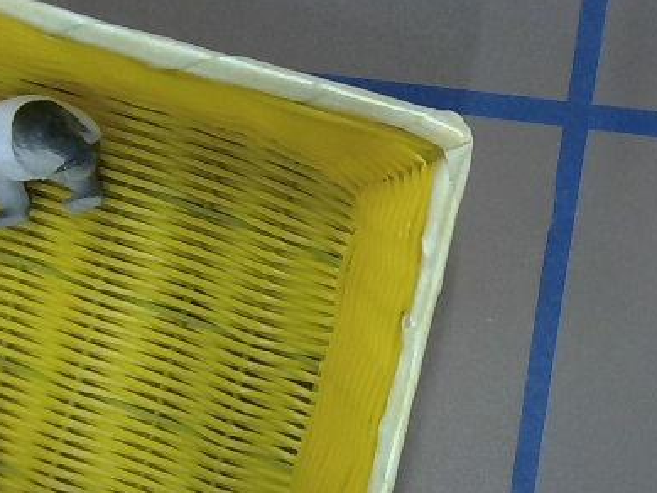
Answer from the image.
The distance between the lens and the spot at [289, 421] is 32.2 cm.
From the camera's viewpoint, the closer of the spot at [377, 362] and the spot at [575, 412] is the spot at [377, 362].
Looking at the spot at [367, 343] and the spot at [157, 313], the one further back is the spot at [157, 313].
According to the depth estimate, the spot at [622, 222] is 30.3 cm from the camera.
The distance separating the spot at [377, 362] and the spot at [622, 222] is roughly 11.7 cm.
